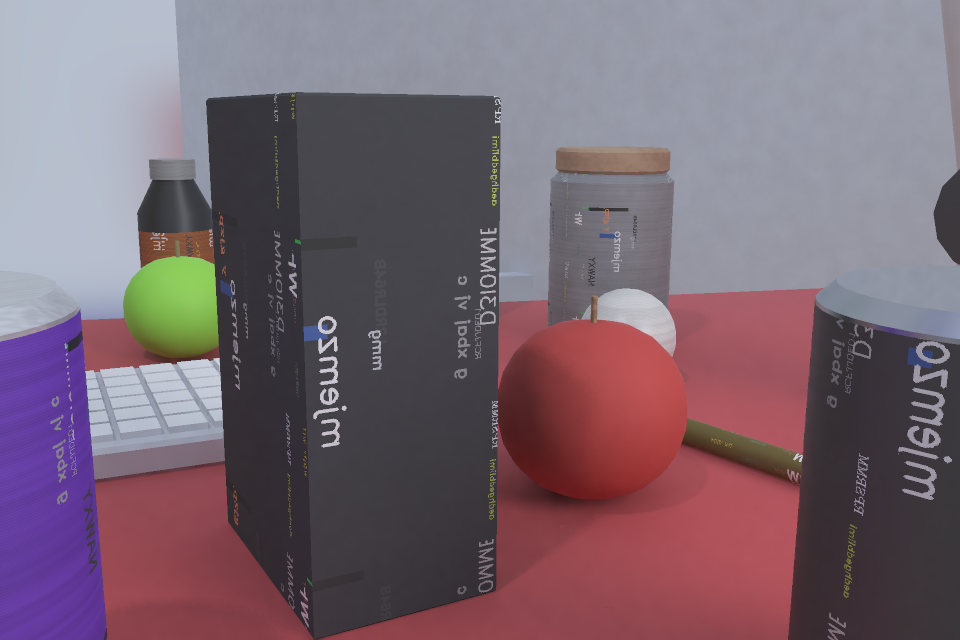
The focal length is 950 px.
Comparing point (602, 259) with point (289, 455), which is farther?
point (602, 259)

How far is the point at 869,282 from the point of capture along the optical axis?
0.205 meters

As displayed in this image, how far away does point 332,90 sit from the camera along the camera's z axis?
165.89 inches

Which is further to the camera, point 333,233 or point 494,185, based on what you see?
point 494,185

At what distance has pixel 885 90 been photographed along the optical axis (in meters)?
2.607

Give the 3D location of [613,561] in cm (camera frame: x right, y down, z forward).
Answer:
(4.4, 8.0, 31.8)

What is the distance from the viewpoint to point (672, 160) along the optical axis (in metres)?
3.094

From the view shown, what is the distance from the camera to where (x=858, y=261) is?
272.7 cm

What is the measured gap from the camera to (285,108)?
24.5 centimetres

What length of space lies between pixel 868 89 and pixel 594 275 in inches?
93.38

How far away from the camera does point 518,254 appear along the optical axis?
3.607 meters

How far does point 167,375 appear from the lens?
1.573ft

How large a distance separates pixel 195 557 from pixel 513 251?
3.329m

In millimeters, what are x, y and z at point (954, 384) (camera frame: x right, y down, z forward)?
(85, 12, 172)

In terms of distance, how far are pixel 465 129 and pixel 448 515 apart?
11.2cm

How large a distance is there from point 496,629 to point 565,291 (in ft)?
1.111
